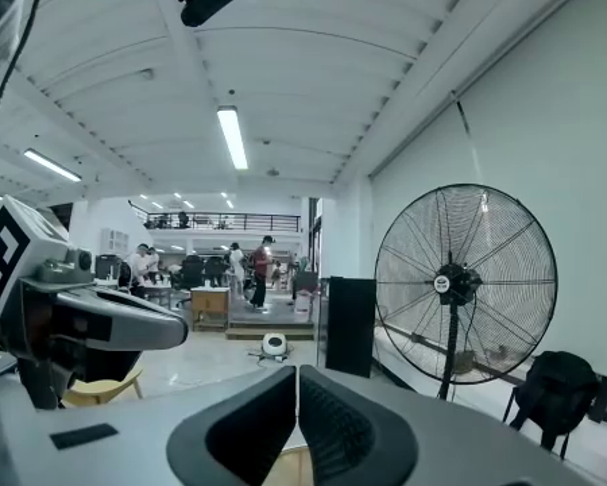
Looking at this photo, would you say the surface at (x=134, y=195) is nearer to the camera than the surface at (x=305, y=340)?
No
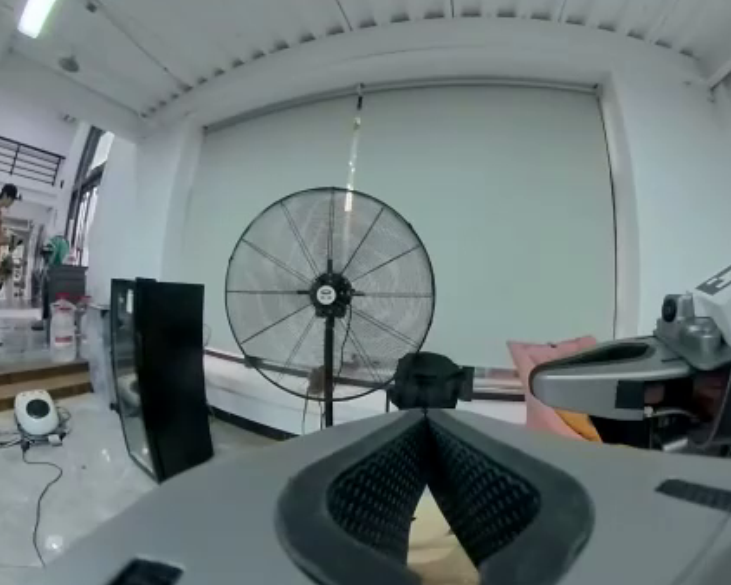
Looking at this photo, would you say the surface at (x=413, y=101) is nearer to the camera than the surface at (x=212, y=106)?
Yes
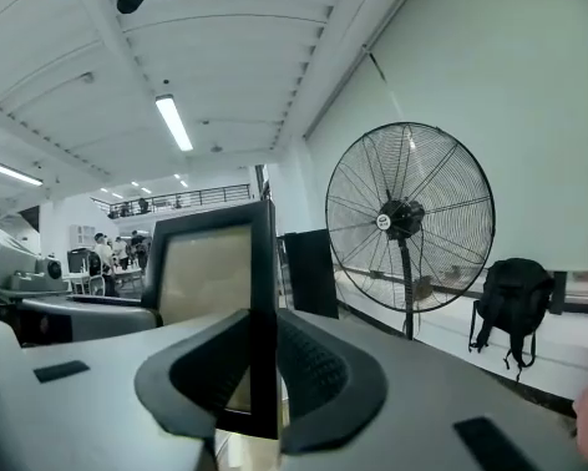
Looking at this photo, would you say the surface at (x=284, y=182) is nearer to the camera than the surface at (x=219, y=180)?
Yes
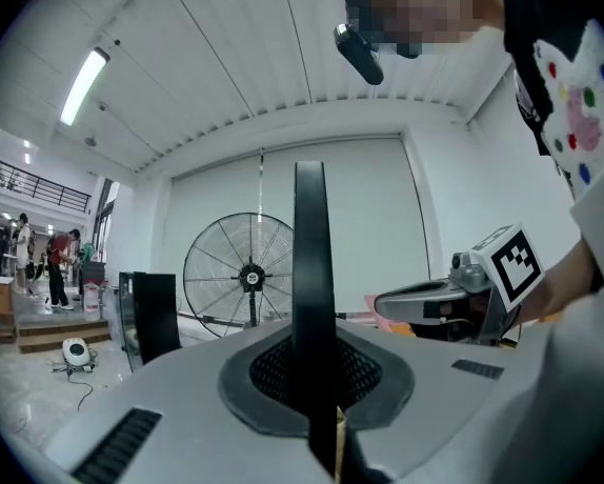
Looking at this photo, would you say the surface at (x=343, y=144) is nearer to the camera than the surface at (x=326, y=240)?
No
